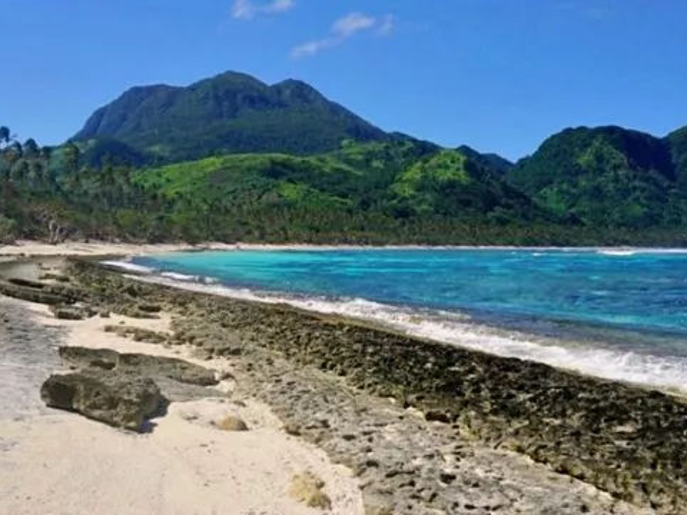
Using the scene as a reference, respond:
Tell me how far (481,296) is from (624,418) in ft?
89.3

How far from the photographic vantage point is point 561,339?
22.9m

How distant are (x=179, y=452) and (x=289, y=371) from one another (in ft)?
20.4

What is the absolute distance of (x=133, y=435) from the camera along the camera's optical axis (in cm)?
1004

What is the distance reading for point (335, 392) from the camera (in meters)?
13.8

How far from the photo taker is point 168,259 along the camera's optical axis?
7656cm

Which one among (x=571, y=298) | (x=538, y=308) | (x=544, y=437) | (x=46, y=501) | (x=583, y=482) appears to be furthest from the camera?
(x=571, y=298)

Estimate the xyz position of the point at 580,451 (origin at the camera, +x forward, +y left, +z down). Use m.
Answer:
(10.71, -3.57, 2.92)

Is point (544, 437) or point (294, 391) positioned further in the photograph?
point (294, 391)

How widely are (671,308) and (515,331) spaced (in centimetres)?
1578

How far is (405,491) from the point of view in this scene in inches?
342

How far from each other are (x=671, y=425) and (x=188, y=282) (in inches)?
1344

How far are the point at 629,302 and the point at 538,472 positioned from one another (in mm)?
31857

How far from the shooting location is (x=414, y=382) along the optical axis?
1482cm

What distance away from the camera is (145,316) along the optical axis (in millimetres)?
23558

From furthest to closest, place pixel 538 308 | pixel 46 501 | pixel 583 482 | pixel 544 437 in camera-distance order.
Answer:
pixel 538 308 → pixel 544 437 → pixel 583 482 → pixel 46 501

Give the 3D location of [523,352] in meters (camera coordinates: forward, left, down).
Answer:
(20.04, -5.07, 2.69)

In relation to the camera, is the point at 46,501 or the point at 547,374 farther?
the point at 547,374

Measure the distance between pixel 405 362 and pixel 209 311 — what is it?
11.2 metres

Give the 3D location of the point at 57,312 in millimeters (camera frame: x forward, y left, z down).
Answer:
(21692, 8786, 1698)

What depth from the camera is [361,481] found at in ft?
29.6

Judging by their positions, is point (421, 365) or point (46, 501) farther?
point (421, 365)

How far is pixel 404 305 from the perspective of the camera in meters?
33.1
